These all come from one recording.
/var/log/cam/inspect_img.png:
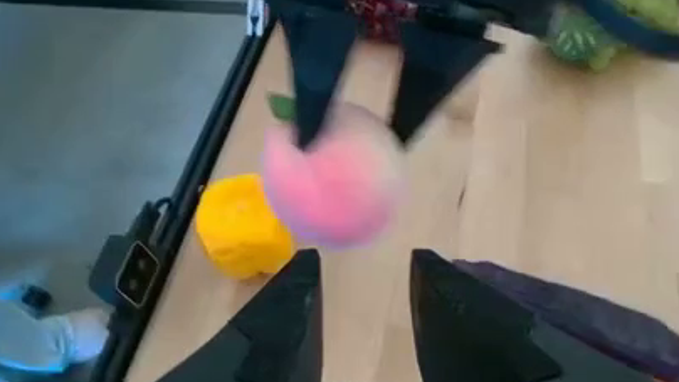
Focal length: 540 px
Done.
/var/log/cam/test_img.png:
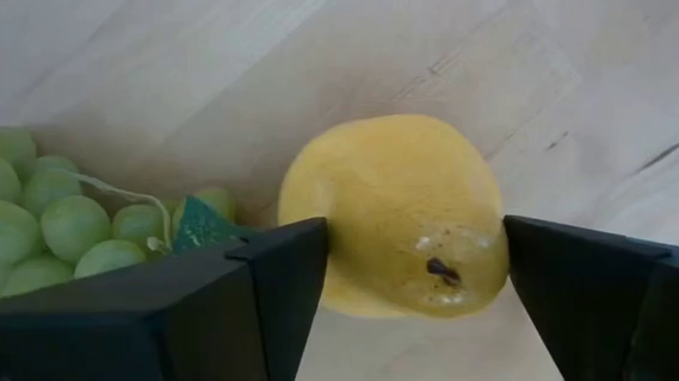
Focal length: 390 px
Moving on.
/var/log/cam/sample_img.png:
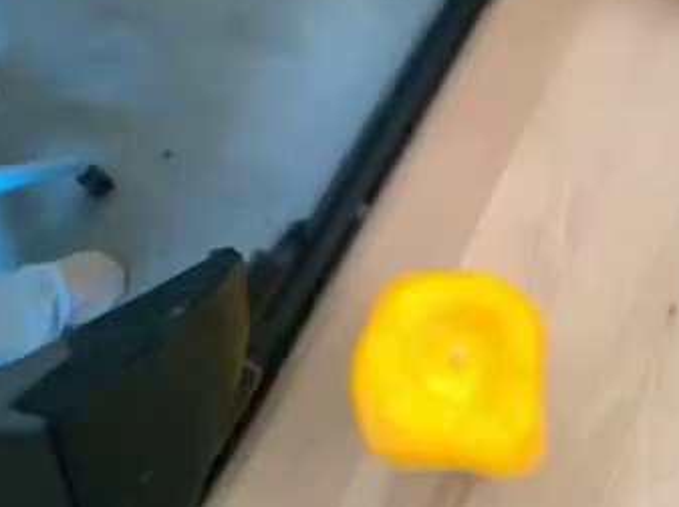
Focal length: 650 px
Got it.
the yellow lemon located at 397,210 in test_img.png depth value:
10.5 cm
